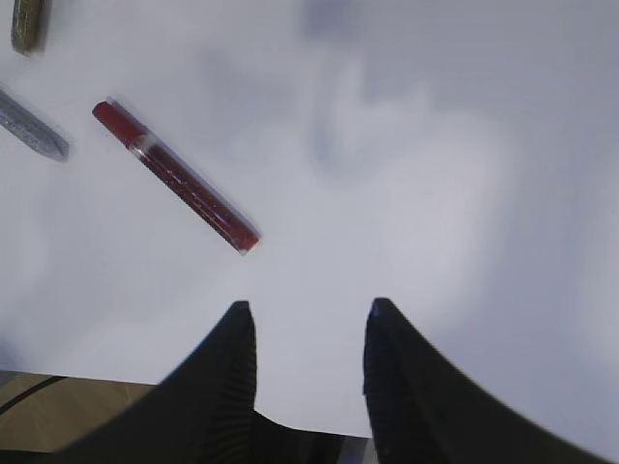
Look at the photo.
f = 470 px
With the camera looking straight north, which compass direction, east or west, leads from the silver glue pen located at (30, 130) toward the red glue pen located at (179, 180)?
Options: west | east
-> east
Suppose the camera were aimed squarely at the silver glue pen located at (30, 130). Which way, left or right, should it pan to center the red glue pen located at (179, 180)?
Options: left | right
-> right
